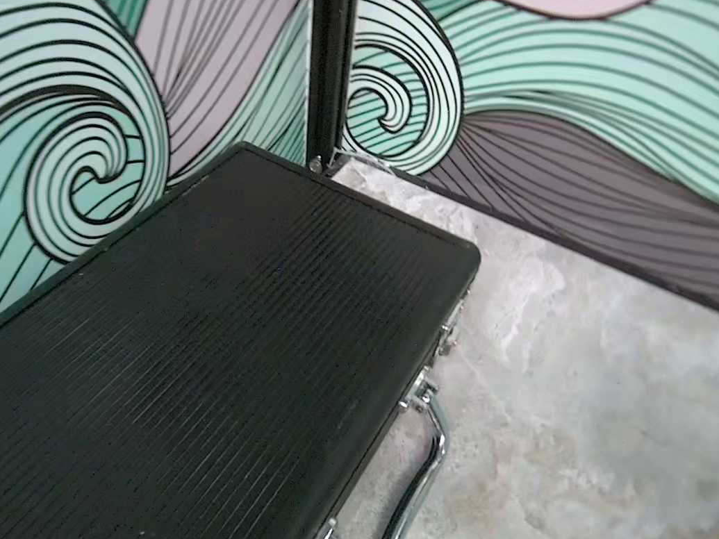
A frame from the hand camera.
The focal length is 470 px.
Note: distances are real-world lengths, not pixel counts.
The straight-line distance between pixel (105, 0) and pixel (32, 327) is 17 cm.
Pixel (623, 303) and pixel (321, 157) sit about 31 cm from each other.
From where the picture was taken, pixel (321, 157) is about 52 cm away.
